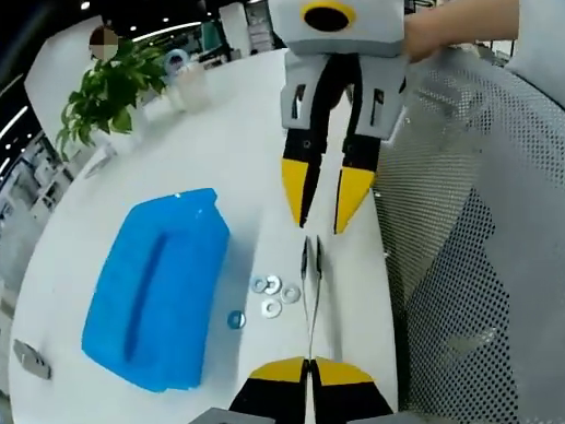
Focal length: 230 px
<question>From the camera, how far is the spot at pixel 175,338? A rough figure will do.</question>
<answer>Depth: 0.13m.</answer>
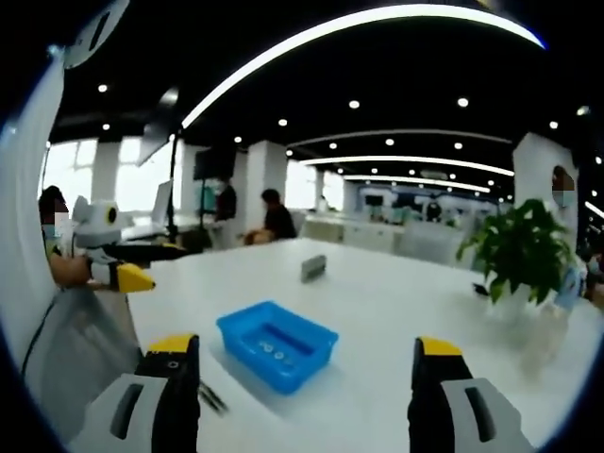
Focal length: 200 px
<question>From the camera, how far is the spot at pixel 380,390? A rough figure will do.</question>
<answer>Depth: 0.22m.</answer>
